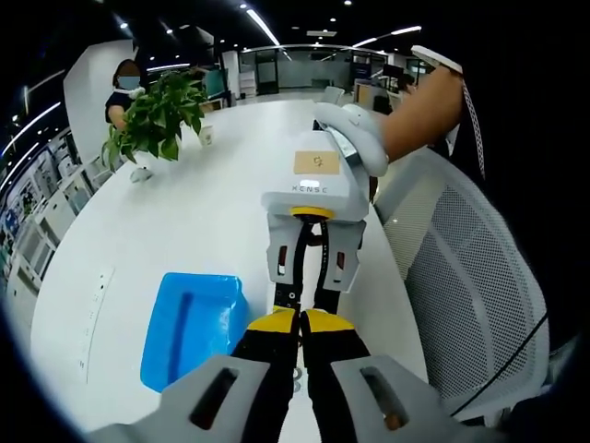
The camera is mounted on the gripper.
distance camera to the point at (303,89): 546.5 cm.
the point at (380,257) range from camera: 29.7 cm.
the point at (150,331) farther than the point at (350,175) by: 5.6 cm.
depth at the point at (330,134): 11.0 cm.
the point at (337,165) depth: 10.2 cm.
